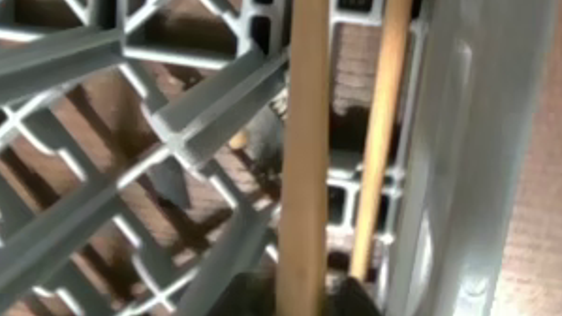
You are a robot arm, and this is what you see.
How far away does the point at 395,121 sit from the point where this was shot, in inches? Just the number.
7.4
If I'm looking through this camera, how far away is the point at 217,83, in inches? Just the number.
5.3
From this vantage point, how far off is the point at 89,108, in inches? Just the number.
8.6
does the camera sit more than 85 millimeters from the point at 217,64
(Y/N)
Y.
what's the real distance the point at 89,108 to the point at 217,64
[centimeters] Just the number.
5.9
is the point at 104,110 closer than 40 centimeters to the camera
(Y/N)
Y.
